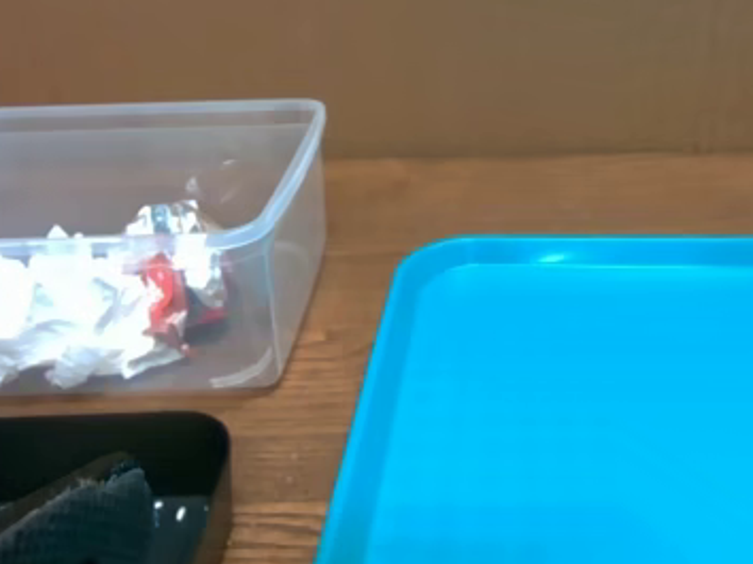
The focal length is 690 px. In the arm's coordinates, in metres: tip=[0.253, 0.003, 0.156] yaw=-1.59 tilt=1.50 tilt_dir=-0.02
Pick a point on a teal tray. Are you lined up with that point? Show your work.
Teal tray: pixel (649, 420)
Spot straight below the gripper: below the picture
Offset right in the picture ≈ 0.082 m
Offset up in the picture ≈ 0.183 m
Picture right, in the arm's axes = (cos(yaw), sin(yaw)) = (cos(-1.59), sin(-1.59)) = (-0.019, -1.000)
Picture up, in the arm's axes = (-sin(yaw), cos(yaw)) = (1.000, -0.019)
Move = offset right * picture right + offset up * picture up = 0.082 * (-0.019, -1.000) + 0.183 * (1.000, -0.019) = (0.181, -0.085) m
New position = tip + move = (0.253, 0.003) + (0.181, -0.085) = (0.434, -0.082) m
Distance to move = sqrt(0.181^2 + (-0.085)^2) = 0.200 m
Lined up (within 0.02 m)? 0.200 >= 0.02, so no
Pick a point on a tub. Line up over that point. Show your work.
Tub: pixel (224, 184)
Spot straight below the gripper: below the picture
Offset right in the picture ≈ -0.176 m
Offset up in the picture ≈ 0.366 m
Picture right, in the arm's axes = (cos(yaw), sin(yaw)) = (cos(-1.59), sin(-1.59)) = (-0.019, -1.000)
Picture up, in the arm's axes = (-sin(yaw), cos(yaw)) = (1.000, -0.019)
Move = offset right * picture right + offset up * picture up = -0.176 * (-0.019, -1.000) + 0.366 * (1.000, -0.019) = (0.369, 0.169) m
New position = tip + move = (0.253, 0.003) + (0.369, 0.169) = (0.622, 0.172) m
Distance to move = sqrt(0.369^2 + 0.169^2) = 0.406 m
Lined up already (within 0.02 m)? 0.406 >= 0.02, so no
